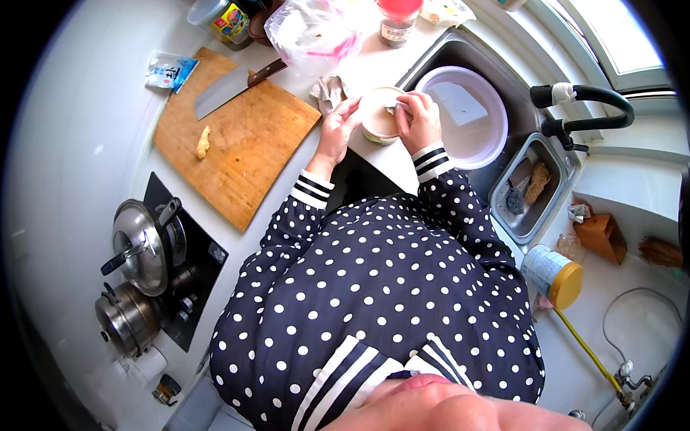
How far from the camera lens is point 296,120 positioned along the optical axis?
471 millimetres

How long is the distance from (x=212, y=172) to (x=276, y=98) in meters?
0.251

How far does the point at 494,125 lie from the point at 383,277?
68.7 centimetres

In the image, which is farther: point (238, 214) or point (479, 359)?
point (238, 214)

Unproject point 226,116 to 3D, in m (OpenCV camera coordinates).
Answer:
(-0.306, -0.257, 0.484)

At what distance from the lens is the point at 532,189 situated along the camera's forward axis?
547 millimetres

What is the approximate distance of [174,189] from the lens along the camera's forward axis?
584mm

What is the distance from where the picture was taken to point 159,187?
0.596 metres

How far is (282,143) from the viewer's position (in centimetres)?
48.1

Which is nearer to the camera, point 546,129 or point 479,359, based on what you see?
point 479,359

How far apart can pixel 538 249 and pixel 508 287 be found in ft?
1.396

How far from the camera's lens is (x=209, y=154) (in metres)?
0.505

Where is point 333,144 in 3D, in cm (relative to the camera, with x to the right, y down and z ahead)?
(-2.0, -11.6, 35.6)

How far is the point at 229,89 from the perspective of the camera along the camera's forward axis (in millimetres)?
459

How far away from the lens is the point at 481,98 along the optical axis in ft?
1.901

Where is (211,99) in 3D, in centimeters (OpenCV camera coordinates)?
(-36.0, -31.2, 47.0)

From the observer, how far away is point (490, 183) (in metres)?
0.725

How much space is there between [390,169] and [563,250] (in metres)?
0.616

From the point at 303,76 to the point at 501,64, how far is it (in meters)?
0.565

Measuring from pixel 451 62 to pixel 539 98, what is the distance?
0.543 metres
